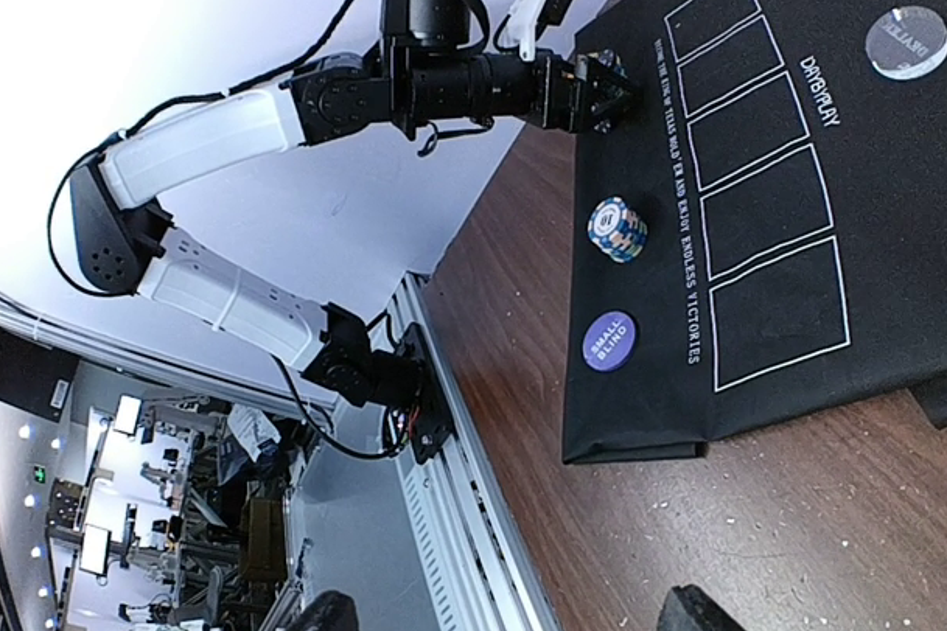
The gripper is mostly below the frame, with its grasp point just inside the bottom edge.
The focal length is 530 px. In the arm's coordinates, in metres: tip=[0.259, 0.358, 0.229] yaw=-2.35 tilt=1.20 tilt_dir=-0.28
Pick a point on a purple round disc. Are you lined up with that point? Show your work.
Purple round disc: pixel (608, 341)
Spot straight below the gripper: (844, 581)
Offset right in the image ≈ -0.126 m
Offset up in the image ≈ 0.197 m
Image right, in the arm's axes = (cos(yaw), sin(yaw)) = (cos(-2.35), sin(-2.35)) = (-0.703, -0.711)
Image up, in the arm's axes = (-sin(yaw), cos(yaw)) = (0.711, -0.703)
Move = offset right · image right + offset up · image up = -0.126 · (-0.703, -0.711) + 0.197 · (0.711, -0.703) = (0.229, -0.049) m
New position = tip + move = (0.259, 0.358) + (0.229, -0.049) = (0.488, 0.309) m
Length of the move = √(0.229² + (-0.049)²) = 0.234 m
Lined up (within 0.02 m)? 0.234 ≥ 0.02, so no
